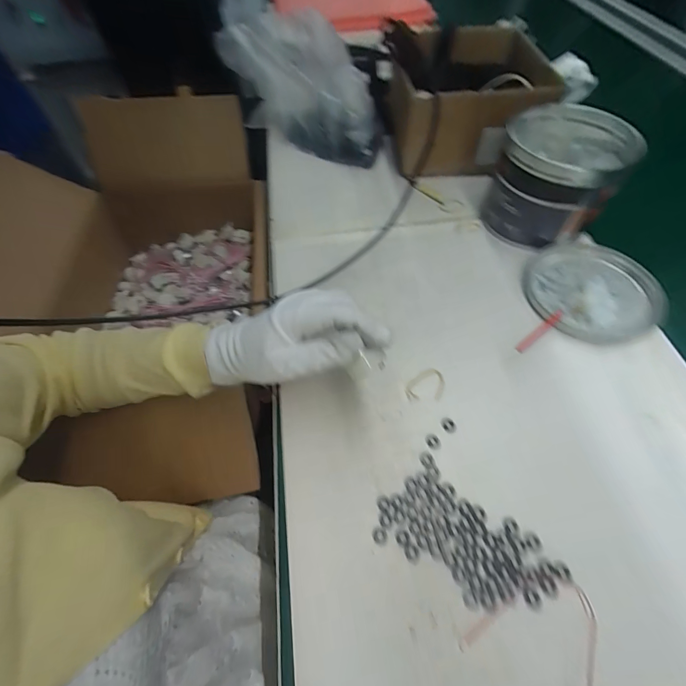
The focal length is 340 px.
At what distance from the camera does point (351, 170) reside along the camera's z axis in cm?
49.9

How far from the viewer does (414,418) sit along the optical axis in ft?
0.989

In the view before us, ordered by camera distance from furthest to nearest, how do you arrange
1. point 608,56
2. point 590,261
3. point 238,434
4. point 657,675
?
point 608,56 > point 238,434 > point 590,261 > point 657,675

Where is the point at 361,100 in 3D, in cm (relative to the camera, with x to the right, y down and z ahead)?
(2.7, -35.9, 50.8)

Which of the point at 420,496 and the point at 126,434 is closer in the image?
the point at 420,496

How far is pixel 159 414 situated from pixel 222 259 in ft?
1.069

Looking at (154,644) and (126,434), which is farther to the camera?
(126,434)

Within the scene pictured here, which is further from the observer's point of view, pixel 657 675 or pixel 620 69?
pixel 620 69

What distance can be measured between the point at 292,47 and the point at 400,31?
16.2 cm

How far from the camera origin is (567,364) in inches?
12.90

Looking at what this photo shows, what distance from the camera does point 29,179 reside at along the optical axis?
51.4 centimetres

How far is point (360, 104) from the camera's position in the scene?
0.513 metres

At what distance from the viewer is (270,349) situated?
0.256 m

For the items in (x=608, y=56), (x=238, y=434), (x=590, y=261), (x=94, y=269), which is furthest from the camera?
(x=608, y=56)

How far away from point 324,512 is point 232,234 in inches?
22.89

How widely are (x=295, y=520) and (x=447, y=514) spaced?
4.58 inches

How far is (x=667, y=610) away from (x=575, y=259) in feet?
1.061

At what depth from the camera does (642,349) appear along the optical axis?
0.328 metres

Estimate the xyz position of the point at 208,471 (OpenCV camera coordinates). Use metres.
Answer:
(-0.176, 0.168, 0.449)

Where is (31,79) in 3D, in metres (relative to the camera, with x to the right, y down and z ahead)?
(-1.028, -0.869, 1.133)

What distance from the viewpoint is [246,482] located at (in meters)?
0.457

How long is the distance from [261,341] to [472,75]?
55.3 cm

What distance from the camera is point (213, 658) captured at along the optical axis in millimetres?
271
